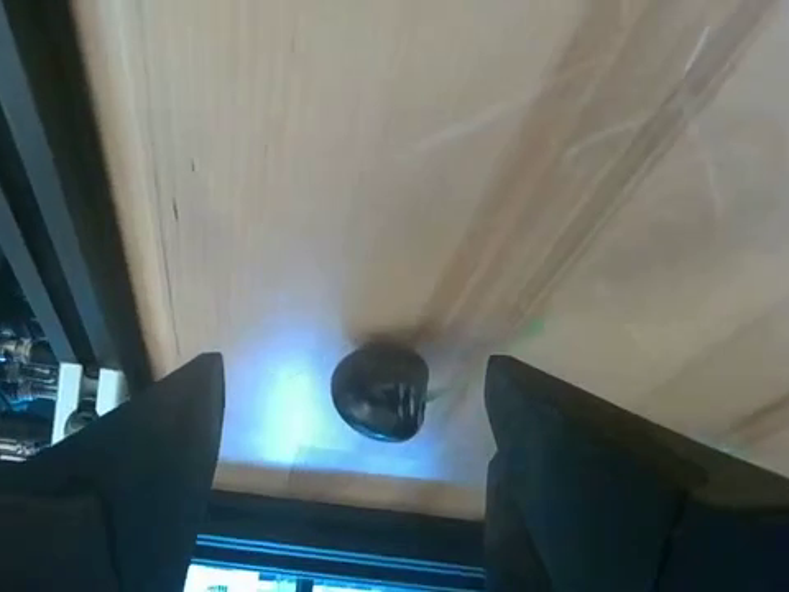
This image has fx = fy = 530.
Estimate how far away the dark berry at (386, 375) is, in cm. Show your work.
Actual size ≈ 2.4 cm
Edge pixels: (363, 435), (399, 343)
Size in the image = √((399 - 363)² + (435 - 343)²) = 99 px
Depth = focal length × actual size / size in the image = 530 × 2.4 / 99 = 12.8 cm
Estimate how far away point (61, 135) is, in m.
0.090
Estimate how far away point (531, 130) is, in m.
0.083
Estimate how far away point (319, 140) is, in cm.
8.8
